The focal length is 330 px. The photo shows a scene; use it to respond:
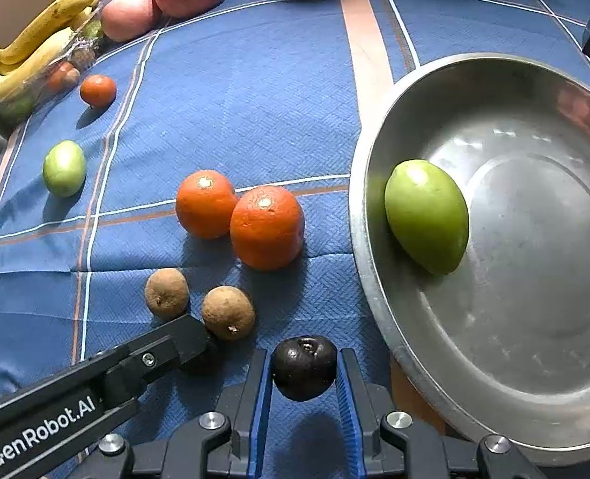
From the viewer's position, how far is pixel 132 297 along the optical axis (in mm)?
183

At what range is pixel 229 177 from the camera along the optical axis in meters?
0.198

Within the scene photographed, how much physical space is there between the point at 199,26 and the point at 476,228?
311mm

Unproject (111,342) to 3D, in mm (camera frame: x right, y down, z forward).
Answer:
(-116, 62, 176)

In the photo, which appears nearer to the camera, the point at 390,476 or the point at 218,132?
the point at 390,476

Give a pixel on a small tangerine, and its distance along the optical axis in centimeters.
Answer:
[97, 89], 24.1 centimeters

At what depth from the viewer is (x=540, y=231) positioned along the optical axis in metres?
0.149

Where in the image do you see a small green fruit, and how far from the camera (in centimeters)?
(63,167), 20.6 centimeters

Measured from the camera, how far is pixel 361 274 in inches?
5.09

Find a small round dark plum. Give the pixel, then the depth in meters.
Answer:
(304, 367), 0.109 meters

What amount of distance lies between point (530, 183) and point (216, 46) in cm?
26.6

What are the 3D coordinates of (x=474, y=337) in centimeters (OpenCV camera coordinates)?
(8.8, 4.6, 13.8)

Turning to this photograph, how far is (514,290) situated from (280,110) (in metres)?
0.176

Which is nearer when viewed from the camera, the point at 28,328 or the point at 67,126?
the point at 28,328

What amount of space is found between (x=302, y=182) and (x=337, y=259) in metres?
0.051

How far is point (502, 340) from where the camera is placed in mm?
135

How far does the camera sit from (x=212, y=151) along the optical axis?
8.15 inches

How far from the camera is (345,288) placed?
0.159 m

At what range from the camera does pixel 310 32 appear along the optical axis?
0.232 metres

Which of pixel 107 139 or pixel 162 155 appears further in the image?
pixel 107 139
